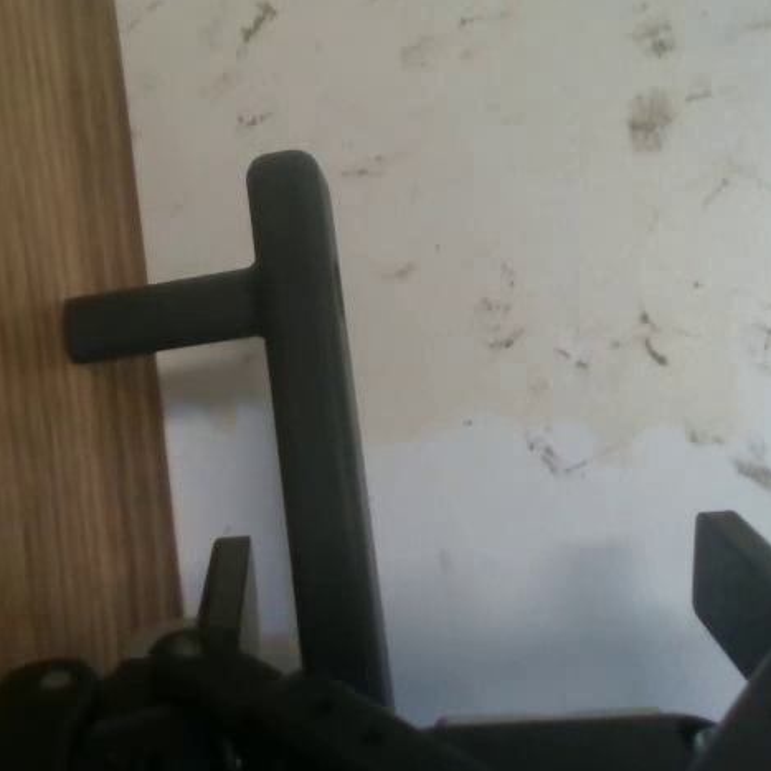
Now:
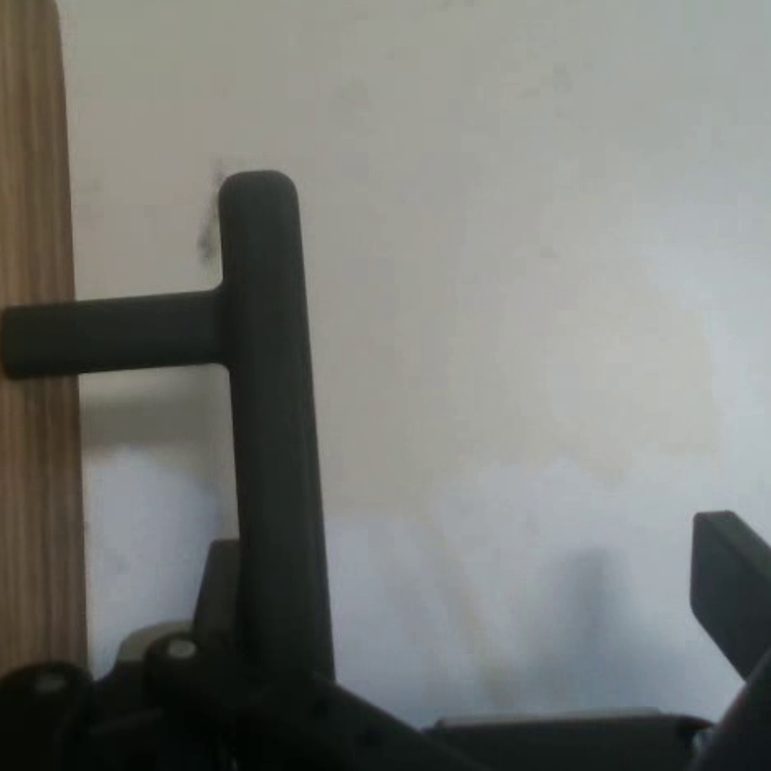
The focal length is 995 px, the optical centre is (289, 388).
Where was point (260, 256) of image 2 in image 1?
moved
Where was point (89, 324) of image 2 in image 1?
moved
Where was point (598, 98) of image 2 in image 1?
out of view
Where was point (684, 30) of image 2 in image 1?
out of view
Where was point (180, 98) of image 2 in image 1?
out of view
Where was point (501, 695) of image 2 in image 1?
out of view
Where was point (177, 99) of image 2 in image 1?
out of view
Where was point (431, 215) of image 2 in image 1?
out of view
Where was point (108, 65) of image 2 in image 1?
out of view
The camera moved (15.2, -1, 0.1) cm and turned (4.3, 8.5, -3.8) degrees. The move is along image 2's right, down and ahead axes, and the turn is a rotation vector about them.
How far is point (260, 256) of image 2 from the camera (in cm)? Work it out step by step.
Match in image 1: it moved, so can't triangulate
Depth ≈ 17.2 cm
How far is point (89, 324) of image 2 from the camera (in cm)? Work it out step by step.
Match in image 1: it moved, so can't triangulate
Depth ≈ 17.6 cm
